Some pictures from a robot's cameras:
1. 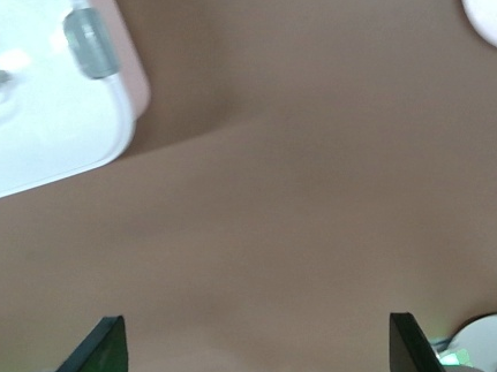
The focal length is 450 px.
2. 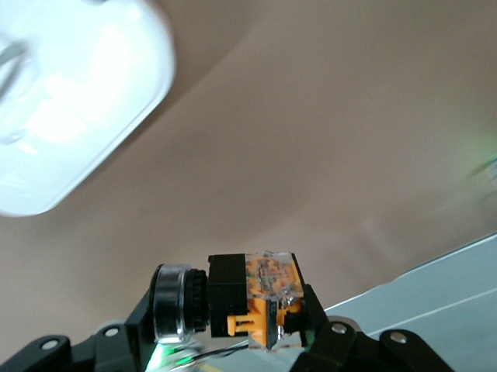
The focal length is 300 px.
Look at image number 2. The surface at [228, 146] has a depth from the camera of 50.9 cm.
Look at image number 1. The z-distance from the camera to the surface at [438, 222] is 62.6 cm.
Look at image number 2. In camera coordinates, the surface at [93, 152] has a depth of 33.7 cm.
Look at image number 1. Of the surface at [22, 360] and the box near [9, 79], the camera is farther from the surface at [22, 360].
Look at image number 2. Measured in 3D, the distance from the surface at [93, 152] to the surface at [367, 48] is 38.5 cm.
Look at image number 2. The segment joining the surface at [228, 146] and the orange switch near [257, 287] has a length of 40.0 cm.
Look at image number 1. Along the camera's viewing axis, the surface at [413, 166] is 60.0 cm out.
